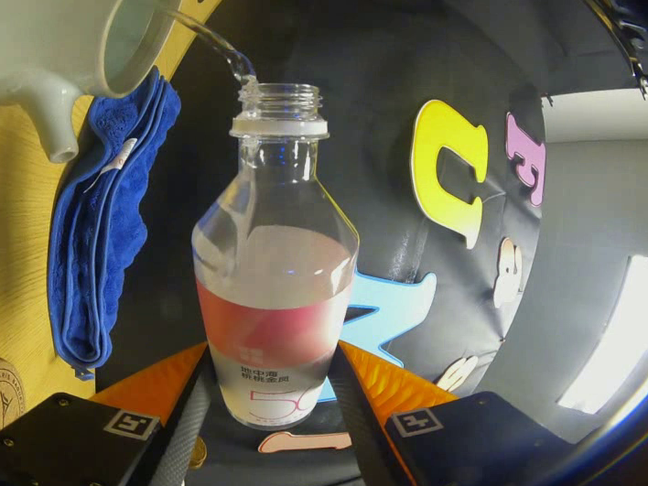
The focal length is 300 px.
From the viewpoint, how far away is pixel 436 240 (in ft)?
2.14

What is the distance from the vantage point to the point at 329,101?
1.597ft

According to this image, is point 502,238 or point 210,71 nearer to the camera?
point 210,71

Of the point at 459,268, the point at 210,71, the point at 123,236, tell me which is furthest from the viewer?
the point at 459,268

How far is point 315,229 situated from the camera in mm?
85

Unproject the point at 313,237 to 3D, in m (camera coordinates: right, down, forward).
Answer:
(-0.003, -0.002, 0.084)

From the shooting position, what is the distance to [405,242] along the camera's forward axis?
605mm

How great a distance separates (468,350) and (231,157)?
919 millimetres

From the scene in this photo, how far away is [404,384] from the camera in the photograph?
9.8 cm

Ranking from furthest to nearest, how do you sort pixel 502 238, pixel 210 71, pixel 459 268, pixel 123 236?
pixel 502 238 → pixel 459 268 → pixel 210 71 → pixel 123 236

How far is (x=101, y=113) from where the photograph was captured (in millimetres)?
165

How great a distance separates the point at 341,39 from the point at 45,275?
0.68m

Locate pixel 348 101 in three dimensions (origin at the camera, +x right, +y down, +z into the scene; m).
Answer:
(0.057, -0.304, 0.504)

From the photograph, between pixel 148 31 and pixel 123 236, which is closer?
pixel 148 31

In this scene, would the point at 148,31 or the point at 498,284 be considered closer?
the point at 148,31

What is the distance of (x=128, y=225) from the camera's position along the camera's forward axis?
0.25 meters

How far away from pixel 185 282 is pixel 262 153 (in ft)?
1.33

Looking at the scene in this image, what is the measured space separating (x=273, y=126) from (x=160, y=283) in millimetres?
419

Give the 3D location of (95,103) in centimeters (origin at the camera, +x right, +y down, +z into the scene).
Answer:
(-17.7, -12.4, 15.5)

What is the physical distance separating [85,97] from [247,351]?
0.726ft

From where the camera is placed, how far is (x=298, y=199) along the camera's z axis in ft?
0.28

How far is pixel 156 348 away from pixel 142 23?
0.50m

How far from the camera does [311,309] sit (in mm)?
86
